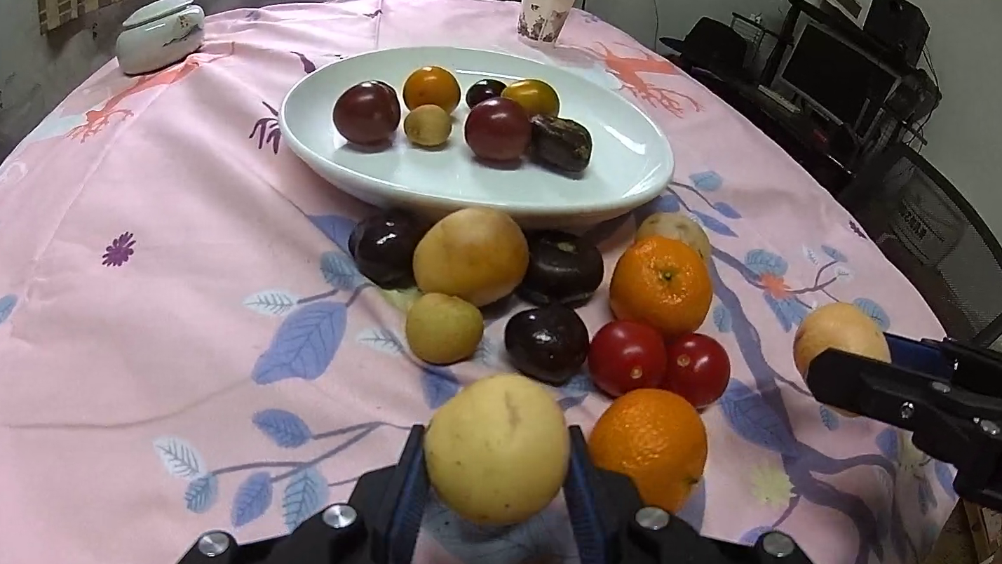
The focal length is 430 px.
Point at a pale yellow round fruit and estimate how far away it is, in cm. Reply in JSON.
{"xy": [496, 445], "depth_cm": 9.6}
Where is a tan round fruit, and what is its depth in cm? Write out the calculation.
Location: (442, 325)
Edges: (405, 321), (480, 340)
Size in pixels = sqrt((480 - 405)^2 + (340 - 321)^2) = 77 px
Actual size ≈ 2.8 cm
Depth = focal length * actual size / size in pixels = 430 * 2.8 / 77 = 15.6 cm
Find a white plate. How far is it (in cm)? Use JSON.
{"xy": [628, 170], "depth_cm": 26.6}
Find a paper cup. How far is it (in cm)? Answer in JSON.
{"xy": [547, 5], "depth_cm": 42.5}
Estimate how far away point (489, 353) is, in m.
0.17
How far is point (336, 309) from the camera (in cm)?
17.2
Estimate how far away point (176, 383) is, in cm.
13.6
